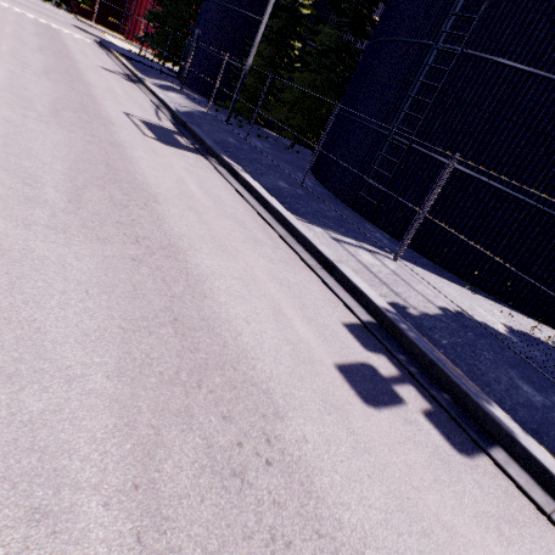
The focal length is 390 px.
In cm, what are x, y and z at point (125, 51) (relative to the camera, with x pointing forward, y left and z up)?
(3131, 1214, 1833)

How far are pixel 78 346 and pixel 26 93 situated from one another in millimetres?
9478

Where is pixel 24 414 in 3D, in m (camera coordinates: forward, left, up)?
(2.99, 1.80, -0.97)

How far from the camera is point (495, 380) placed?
6.77m

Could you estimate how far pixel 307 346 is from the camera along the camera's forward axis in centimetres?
528

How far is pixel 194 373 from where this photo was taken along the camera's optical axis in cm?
402

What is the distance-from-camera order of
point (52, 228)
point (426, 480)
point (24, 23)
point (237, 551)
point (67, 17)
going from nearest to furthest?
1. point (237, 551)
2. point (426, 480)
3. point (52, 228)
4. point (24, 23)
5. point (67, 17)

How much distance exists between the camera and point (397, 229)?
13.0 m

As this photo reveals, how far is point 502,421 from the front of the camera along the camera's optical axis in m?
5.06

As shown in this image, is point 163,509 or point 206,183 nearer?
point 163,509

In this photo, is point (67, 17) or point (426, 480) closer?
point (426, 480)

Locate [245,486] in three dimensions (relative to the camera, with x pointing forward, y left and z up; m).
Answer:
(3.18, 0.24, -1.63)

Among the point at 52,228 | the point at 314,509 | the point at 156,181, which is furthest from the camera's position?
the point at 156,181

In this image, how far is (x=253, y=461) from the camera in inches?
134

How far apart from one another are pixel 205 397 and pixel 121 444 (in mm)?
882

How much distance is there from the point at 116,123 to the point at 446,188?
10082 mm

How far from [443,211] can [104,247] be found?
10224 millimetres

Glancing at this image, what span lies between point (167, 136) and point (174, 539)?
1198 cm

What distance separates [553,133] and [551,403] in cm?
760

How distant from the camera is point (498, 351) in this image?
25.6ft

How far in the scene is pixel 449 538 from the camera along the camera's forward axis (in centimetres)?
353

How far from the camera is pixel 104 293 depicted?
178 inches
